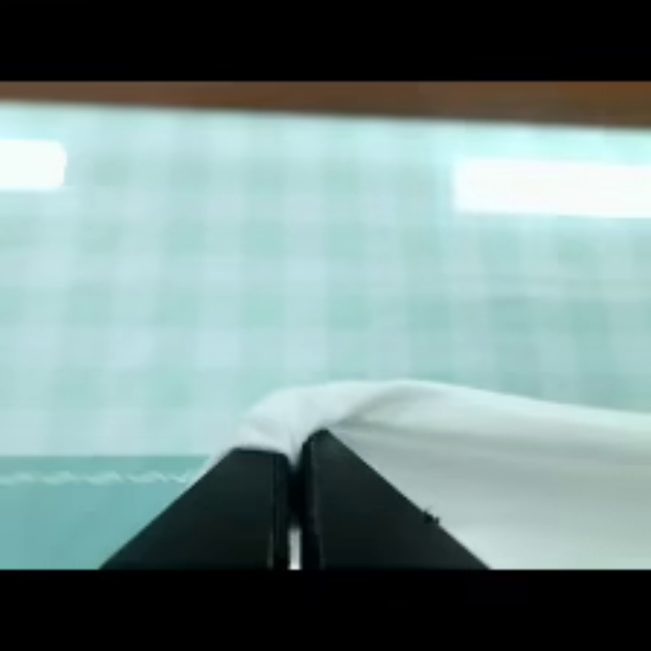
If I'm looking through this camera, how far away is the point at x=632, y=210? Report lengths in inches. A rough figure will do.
Close to 26 in.
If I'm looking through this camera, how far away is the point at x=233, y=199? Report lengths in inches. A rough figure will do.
Close to 24 in.
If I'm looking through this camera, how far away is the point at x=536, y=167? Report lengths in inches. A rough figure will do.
Close to 26 in.
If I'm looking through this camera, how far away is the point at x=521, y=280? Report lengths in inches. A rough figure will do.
Close to 24 in.
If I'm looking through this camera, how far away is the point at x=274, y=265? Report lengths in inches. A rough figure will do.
Close to 24 in.
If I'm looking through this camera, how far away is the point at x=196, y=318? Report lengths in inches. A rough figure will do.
Close to 23 in.
